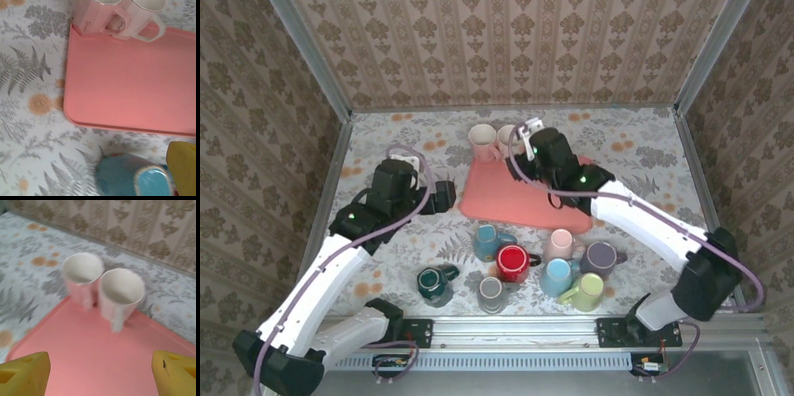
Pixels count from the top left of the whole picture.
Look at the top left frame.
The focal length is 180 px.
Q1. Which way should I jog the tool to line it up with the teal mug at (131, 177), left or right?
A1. right

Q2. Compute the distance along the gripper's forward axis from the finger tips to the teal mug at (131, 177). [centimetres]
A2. 8.1 centimetres

